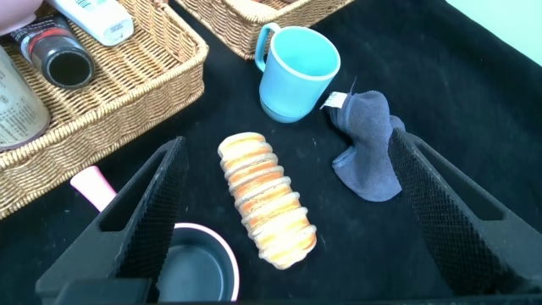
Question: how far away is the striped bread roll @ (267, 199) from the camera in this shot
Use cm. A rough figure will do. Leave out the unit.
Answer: 27

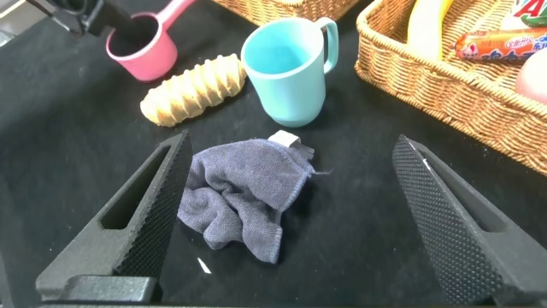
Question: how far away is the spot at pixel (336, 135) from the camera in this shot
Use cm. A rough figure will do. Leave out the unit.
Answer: 31

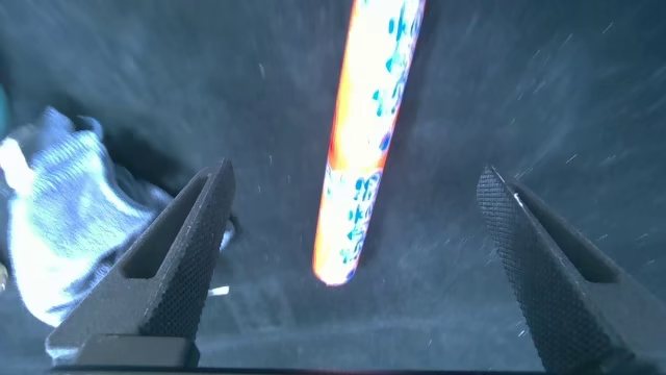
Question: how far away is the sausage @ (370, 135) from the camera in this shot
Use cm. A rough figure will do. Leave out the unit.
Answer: 15

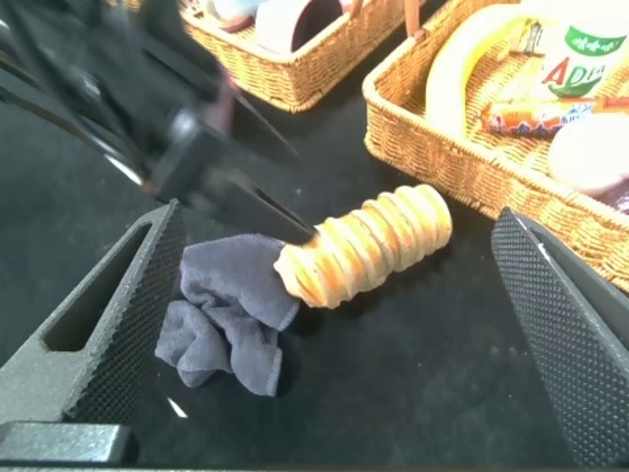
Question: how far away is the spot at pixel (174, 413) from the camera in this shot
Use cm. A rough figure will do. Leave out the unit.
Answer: 31

